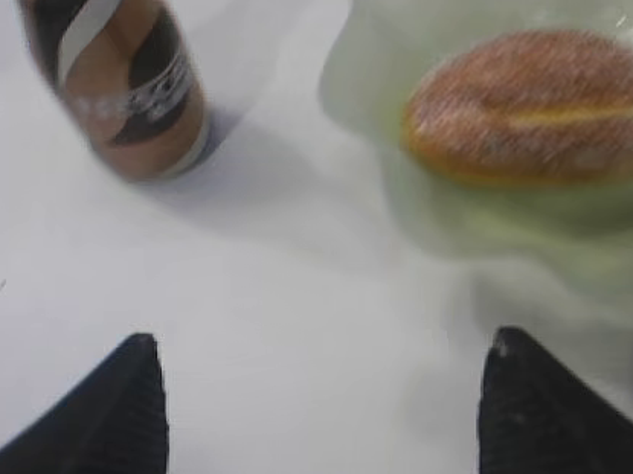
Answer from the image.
how far is the spot at (533, 342) from the spot at (124, 163) in real life

9.6 inches.

depth of the spot at (243, 442)

11.3 inches.

So how far is the spot at (115, 424) from the spot at (58, 208)?

10.4 inches.

Tell me the distance from the viewpoint to the spot at (58, 208).

13.4 inches.

Which is closest to the camera between the spot at (531, 51) and the spot at (115, 424)?

The spot at (115, 424).

Pick the nearer of the spot at (533, 342) and the spot at (124, 163).

The spot at (533, 342).

how far away is the spot at (531, 51) from the spot at (240, 302)

6.0 inches.

Is the spot at (240, 302) at less than 30 inches from the camera?

Yes.

